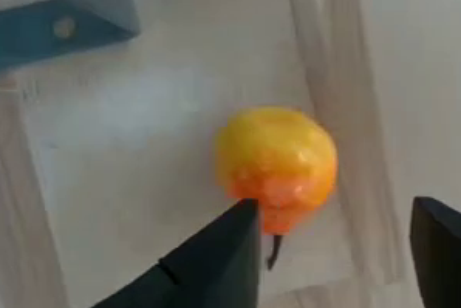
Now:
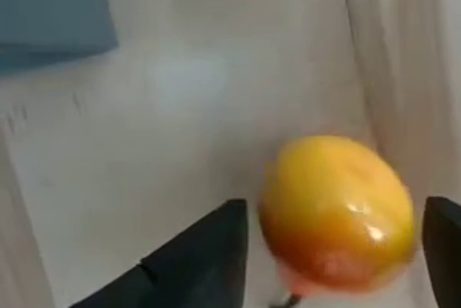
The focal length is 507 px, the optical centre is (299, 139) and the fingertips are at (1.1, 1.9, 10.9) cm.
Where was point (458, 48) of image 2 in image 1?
[376, 43]
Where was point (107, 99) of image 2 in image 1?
[106, 80]
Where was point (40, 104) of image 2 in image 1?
[51, 83]
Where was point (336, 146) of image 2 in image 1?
[285, 108]
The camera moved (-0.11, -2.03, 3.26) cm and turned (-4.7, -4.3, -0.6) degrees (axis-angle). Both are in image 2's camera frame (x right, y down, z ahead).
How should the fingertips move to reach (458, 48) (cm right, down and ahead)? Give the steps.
In image 1: (376, 43)
Lens distortion: small
Without the rotation = (376, 43) rotated by (4.7, 4.3, 0.6) degrees = (419, -2)
Disparity in y = -2 - 48 = -50 px
Pixels from centre = -2 - 139 = -141 px
Depth = (focal length * move down - pixels from centre * move ahead) / disparity = (507 * (-2.03) - (-141) * 3.26) / (-50) = (-1029.21 - (-459.66)) / (-50) = -569.55 / (-50) = 11.4 cm
Right of the camera = (x - centre x) * depth / focal length = (458 - 299) * 11.4 / 507 = 3.6 cm
Down from the camera = (y - centre y) * depth / focal length = (48 - 139) * 11.4 / 507 = -2.0 cm
Offset = (right, down, depth) - fingertips = (3.6, -2.0, 11.4) - (1.1, 1.9, 10.9) = (2.5, -3.9, 0.5) cm
Between the fingers? no
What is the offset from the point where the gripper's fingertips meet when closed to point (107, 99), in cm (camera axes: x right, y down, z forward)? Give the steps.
In image 1: (106, 80)
Lens distortion: small
Without the rotation = (106, 80) rotated by (4.7, 4.3, 0.6) degrees = (147, 38)
Disparity in y = 38 - 99 = -61 px
Pixels from centre = 38 - 139 = -101 px
Depth = (focal length * move down - pixels from centre * move ahead) / disparity = (507 * (-2.03) - (-101) * 3.26) / (-61) = (-1029.21 - (-329.26)) / (-61) = -699.95 / (-61) = 11.5 cm
Right of the camera = (x - centre x) * depth / focal length = (107 - 299) * 11.5 / 507 = -4.4 cm
Down from the camera = (y - centre y) * depth / focal length = (99 - 139) * 11.5 / 507 = -0.9 cm
Offset = (right, down, depth) - fingertips = (-4.4, -0.9, 11.5) - (1.1, 1.9, 10.9) = (-5.5, -2.8, 0.6) cm
Between the fingers? no
